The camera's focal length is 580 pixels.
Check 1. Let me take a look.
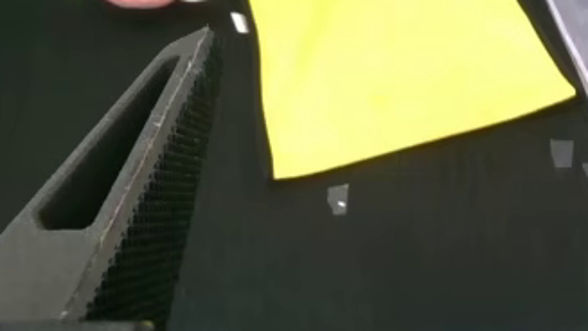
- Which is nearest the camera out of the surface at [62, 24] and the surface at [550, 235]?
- the surface at [550, 235]
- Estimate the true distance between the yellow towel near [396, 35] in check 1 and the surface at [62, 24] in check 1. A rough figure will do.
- 0.36 meters
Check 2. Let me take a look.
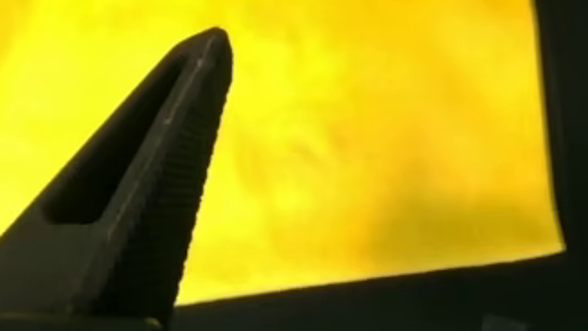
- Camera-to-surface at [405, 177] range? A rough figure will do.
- 0.25 meters
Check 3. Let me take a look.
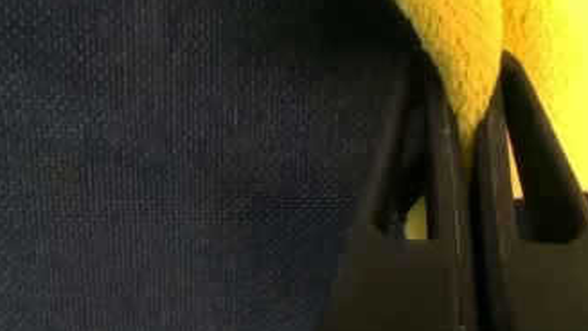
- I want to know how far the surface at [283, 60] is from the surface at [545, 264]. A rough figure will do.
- 0.08 meters
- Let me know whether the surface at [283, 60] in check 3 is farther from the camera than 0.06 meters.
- yes
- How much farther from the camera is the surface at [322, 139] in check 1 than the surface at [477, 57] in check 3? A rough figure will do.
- 0.43 meters
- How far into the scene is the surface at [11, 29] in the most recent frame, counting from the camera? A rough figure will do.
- 0.13 meters
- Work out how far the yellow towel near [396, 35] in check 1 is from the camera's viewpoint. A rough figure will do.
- 0.59 meters
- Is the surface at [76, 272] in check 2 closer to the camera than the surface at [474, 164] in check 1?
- yes
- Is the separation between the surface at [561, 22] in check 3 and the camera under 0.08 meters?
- no
